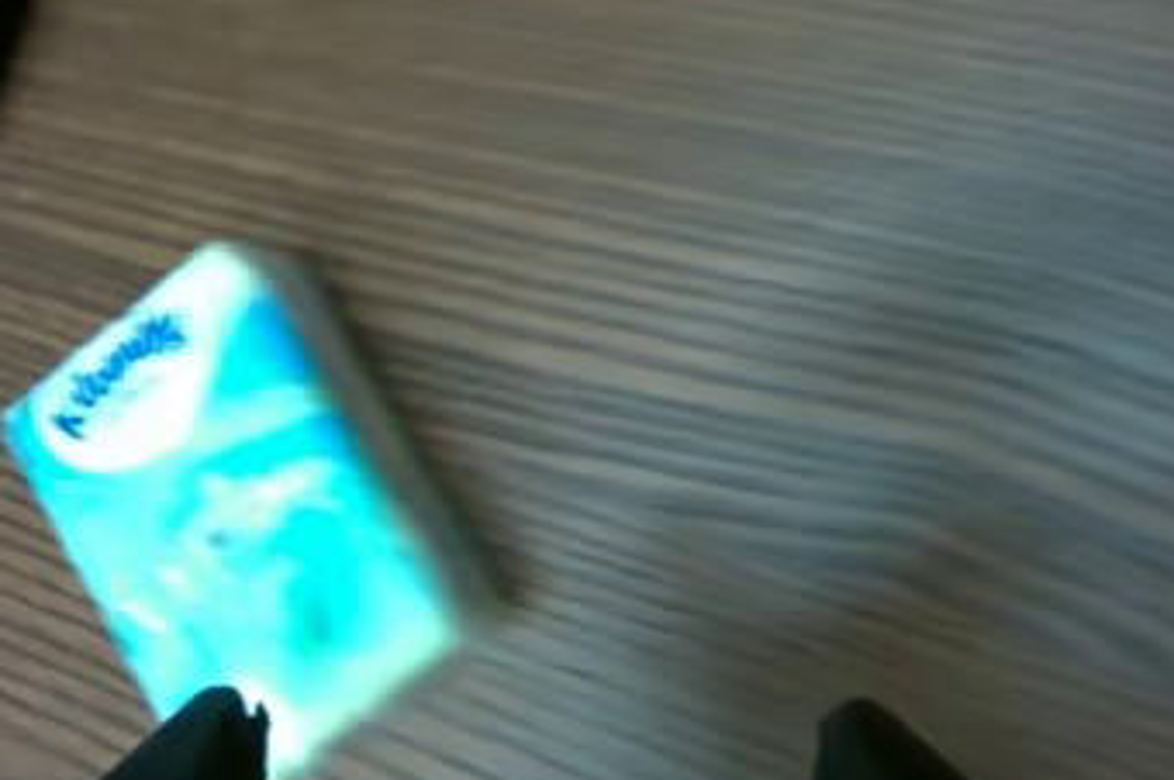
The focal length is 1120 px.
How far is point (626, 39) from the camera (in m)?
0.183
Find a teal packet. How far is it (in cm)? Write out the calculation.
Location: (260, 536)
Edges: (124, 317), (365, 712)
Span in pixels = sqrt((365 - 124)**2 + (712 - 317)**2) = 463 px
Physical span ~ 7.2 cm
Depth = focal length * physical span / span in pixels = 1120 * 7.2 / 463 = 17.4 cm
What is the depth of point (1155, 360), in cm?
15.5
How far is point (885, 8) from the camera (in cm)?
17.1
